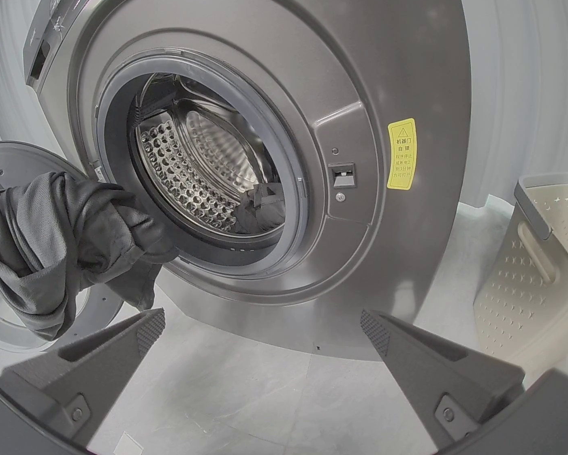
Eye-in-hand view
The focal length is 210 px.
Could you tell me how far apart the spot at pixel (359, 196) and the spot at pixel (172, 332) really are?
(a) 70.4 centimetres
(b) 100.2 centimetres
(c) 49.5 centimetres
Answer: a
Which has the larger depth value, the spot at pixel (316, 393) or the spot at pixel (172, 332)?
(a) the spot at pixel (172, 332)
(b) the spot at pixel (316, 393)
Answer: a
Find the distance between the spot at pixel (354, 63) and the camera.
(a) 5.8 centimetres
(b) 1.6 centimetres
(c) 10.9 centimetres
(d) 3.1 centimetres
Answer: c
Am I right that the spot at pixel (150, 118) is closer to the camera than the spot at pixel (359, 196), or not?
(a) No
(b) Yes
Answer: a
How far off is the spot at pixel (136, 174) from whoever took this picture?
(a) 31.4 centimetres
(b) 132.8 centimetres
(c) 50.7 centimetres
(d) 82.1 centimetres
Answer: a
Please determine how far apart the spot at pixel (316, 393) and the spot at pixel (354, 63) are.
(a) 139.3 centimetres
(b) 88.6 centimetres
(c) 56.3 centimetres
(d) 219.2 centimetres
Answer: c
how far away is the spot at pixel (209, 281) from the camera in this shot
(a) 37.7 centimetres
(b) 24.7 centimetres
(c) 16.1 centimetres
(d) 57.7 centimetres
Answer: a
